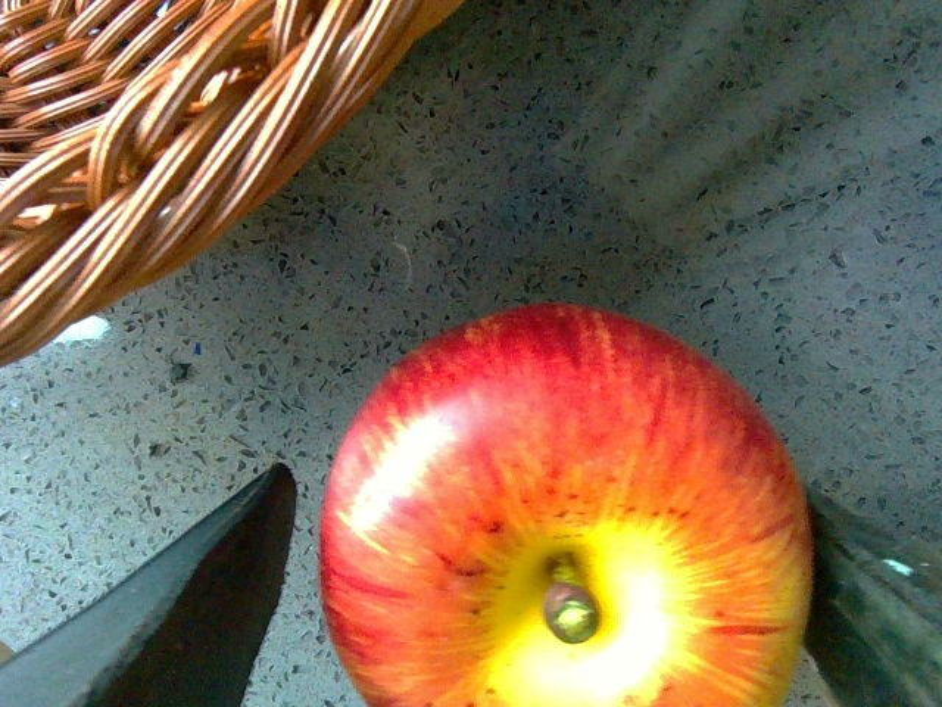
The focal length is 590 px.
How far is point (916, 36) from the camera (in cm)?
12.6
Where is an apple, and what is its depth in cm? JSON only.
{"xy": [567, 511], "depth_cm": 6.7}
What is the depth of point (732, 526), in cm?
6.7
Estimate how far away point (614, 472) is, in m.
0.066
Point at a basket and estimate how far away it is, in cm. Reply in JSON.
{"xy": [158, 117], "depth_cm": 5.9}
